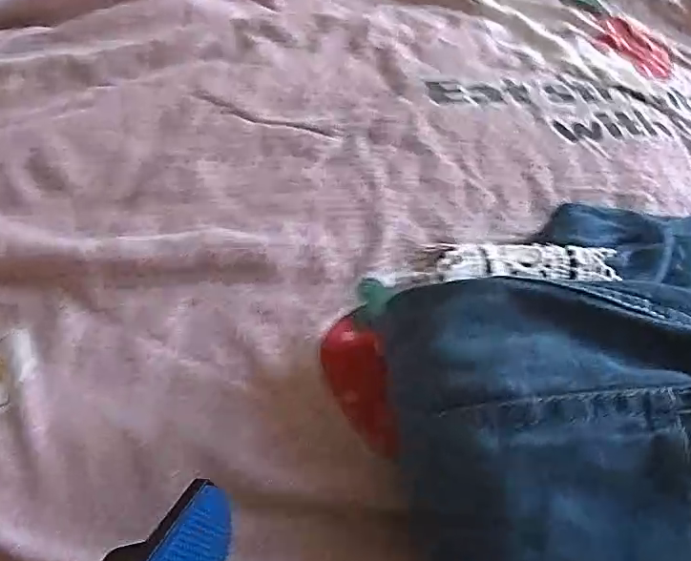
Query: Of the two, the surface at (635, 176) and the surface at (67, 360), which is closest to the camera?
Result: surface at (67, 360)
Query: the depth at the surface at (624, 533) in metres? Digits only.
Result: 0.116
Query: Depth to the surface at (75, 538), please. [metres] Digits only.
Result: 0.147
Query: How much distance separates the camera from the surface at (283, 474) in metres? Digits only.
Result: 0.164
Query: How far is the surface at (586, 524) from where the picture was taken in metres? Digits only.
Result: 0.119
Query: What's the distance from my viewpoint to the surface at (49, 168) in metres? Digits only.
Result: 0.244
